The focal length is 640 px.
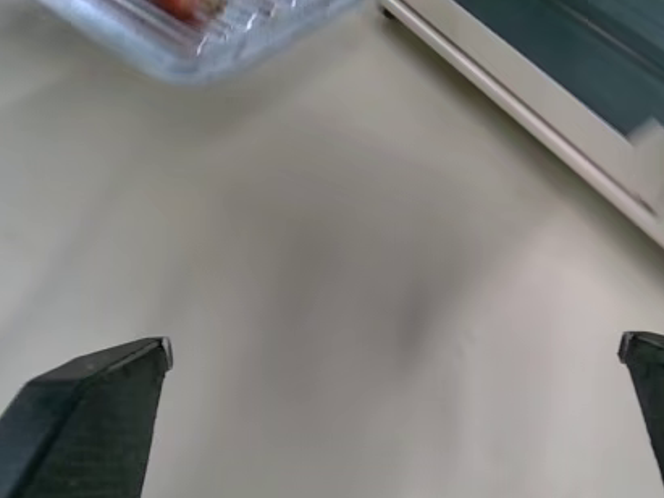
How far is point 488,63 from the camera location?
31.4 cm

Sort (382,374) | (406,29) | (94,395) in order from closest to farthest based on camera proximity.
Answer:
1. (94,395)
2. (382,374)
3. (406,29)

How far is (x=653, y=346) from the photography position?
3.61 inches

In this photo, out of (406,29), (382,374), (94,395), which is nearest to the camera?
(94,395)

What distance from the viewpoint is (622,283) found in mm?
270

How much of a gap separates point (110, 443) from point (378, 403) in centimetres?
14.4

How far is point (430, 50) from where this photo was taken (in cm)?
39.5

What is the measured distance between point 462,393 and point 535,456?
3.2 cm

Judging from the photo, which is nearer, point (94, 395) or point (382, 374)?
point (94, 395)

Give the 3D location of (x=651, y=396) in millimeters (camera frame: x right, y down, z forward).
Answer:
(48, 22, 91)

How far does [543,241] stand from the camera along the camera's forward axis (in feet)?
0.946

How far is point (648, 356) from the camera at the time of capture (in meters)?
0.093

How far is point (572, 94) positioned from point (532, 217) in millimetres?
58

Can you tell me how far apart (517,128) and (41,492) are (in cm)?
33.2

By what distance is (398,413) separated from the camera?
0.210 meters

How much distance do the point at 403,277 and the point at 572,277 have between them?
0.076 meters

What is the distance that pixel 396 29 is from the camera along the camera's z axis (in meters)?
0.405

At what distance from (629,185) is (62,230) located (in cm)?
23.5

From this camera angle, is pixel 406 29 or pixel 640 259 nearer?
pixel 640 259

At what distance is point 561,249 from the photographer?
285 millimetres

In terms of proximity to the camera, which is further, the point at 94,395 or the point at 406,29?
the point at 406,29

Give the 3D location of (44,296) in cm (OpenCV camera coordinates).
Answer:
(-10.5, 1.8, 23.9)

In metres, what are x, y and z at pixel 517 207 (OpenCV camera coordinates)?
(0.090, -0.020, 0.305)
